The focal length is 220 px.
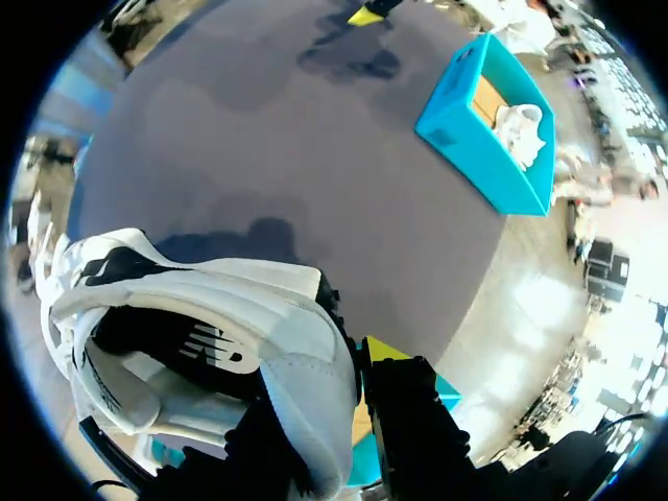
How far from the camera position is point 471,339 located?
1673mm

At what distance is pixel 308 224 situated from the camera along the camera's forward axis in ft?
1.082

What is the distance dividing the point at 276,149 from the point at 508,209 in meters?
0.489

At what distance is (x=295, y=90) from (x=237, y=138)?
0.413ft

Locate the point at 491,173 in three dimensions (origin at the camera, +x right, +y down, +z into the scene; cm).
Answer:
(26.7, -15.6, 32.9)

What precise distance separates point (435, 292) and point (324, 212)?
0.898ft

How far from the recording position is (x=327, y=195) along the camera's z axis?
0.330 metres

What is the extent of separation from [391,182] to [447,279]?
0.229 meters

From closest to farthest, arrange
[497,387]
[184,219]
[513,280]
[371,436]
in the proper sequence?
[184,219]
[371,436]
[513,280]
[497,387]

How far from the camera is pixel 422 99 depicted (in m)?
0.342

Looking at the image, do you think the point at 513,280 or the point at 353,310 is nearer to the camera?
the point at 353,310

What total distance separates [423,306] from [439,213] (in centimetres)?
18.7

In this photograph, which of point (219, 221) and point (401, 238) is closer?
point (219, 221)

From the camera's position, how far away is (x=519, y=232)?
64.91 inches

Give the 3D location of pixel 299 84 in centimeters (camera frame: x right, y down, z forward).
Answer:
(-8.4, -29.1, 27.9)

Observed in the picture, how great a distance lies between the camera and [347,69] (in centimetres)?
29.4

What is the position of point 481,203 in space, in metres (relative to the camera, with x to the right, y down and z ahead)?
(0.301, -0.121, 0.422)

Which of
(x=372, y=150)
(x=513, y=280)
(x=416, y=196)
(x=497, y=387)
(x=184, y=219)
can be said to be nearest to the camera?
(x=184, y=219)

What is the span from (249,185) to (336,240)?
0.161m

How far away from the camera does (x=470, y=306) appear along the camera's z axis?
18.28 inches

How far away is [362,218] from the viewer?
351 millimetres

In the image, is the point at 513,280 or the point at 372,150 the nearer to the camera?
the point at 372,150

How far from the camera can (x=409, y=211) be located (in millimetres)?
373
